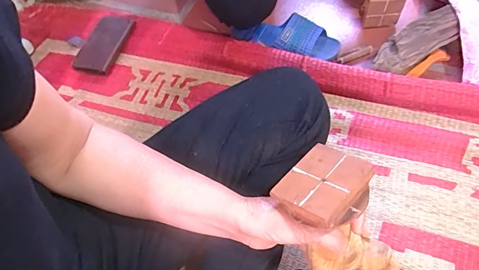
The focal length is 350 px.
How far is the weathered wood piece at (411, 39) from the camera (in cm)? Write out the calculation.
Endpoints: (374, 69), (456, 14)
Actual span ≈ 18.5 cm
Span in the image = √((456 − 374)² + (69 − 14)²) = 99 px
Depth = focal length × actual span / span in the image = 350 × 18.5 / 99 = 65.4 cm
